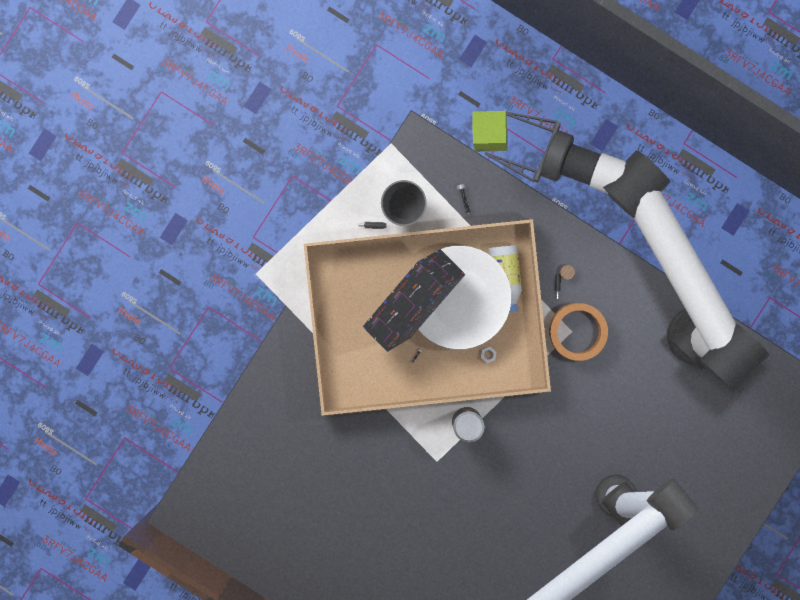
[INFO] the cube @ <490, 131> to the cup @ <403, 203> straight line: 0.9 ft
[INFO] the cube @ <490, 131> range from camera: 12.4 ft
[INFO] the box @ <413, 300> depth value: 12.6 ft
